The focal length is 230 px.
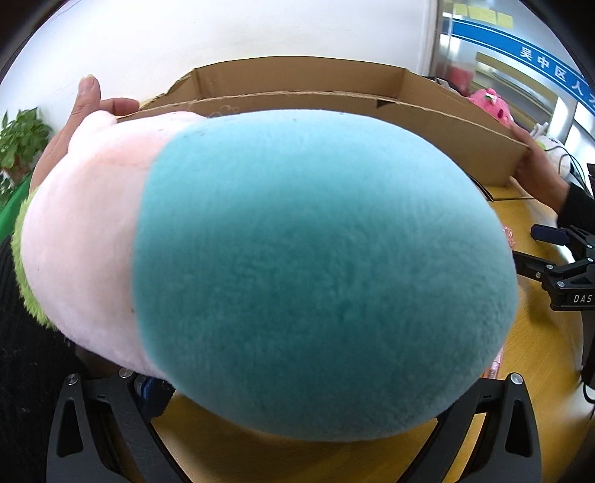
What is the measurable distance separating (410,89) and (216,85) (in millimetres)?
382

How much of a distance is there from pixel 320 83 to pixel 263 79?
10.4 cm

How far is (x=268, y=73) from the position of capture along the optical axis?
0.296 m

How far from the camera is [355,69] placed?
309 millimetres

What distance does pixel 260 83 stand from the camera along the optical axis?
0.309m

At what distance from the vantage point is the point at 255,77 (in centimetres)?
29.8

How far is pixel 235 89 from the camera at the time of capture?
0.306m

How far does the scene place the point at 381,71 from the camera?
1.021ft

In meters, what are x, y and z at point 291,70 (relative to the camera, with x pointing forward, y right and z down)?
(0.299, -0.006, -0.320)

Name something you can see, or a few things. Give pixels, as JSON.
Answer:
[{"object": "teal-and-pink plush", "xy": [298, 268]}]

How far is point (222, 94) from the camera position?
30.7cm

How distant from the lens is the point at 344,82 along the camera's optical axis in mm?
331

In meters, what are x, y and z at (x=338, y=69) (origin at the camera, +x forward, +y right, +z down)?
(0.308, 0.079, -0.339)
